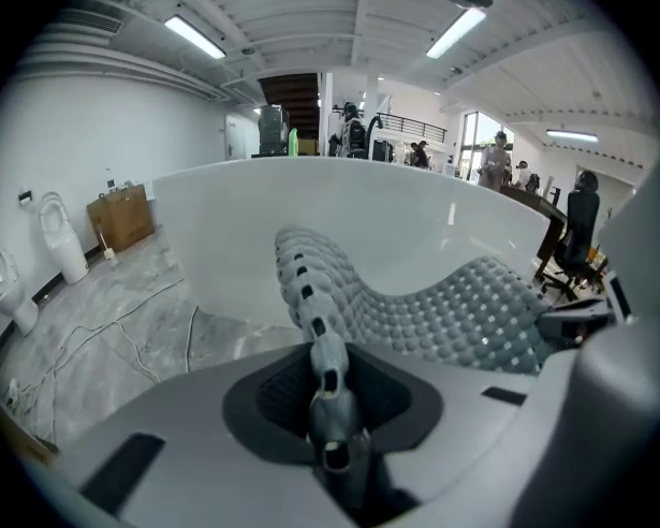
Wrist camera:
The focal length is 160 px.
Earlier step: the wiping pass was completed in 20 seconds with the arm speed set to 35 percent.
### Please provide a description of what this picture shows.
The picture shows a wide-angle view of a bright indoor workspace, with a grey segmented, textured device in front of a large smooth white structure, cables on the grey floor, and people and furniture in the background.

### In this image, which is closer: the white bathtub seen at (x=419, y=232) or the spot at pixel (x=218, y=261)?
The white bathtub seen at (x=419, y=232)

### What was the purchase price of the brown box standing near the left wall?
The price cannot be determined from the photo.

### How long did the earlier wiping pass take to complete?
20 seconds.

### Say which is nearer to the lens: the spot at pixel (x=247, y=213) or the spot at pixel (x=284, y=141).
The spot at pixel (x=247, y=213)

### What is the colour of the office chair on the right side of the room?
The office chair is black.

